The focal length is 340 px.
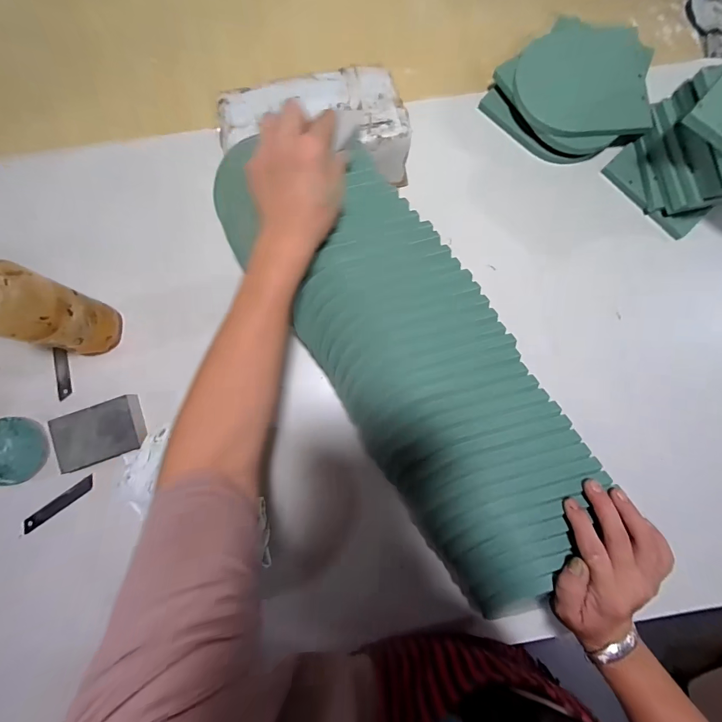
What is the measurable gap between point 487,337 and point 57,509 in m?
0.566

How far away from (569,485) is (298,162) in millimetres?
387

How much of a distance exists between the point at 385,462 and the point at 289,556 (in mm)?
182

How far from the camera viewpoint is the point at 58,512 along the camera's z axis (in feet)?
1.425

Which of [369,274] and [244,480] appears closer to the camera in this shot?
[244,480]

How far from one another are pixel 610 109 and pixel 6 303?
742 millimetres

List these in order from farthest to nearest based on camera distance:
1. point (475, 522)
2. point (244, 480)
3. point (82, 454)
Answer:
point (82, 454), point (475, 522), point (244, 480)

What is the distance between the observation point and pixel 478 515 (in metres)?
0.344

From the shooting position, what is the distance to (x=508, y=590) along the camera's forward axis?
34.8cm

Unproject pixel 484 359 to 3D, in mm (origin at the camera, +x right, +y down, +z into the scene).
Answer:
(126, -1, 347)

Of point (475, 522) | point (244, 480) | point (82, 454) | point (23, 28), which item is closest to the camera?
point (244, 480)

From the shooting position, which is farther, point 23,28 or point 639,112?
point 23,28

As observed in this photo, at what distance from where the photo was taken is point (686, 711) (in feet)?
0.931

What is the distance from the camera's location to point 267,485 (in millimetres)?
439

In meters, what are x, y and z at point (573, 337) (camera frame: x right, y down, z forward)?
(0.433, -0.047, 0.689)

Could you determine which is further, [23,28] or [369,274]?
[23,28]

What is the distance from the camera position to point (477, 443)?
0.344 metres

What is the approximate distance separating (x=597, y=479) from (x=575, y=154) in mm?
452

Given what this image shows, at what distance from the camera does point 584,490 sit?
325 millimetres

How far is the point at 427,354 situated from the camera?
34.9cm

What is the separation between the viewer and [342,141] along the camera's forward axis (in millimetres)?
336

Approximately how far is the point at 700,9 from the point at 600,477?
2.382 ft

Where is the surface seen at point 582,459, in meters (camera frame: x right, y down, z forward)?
(0.219, 0.097, 0.335)
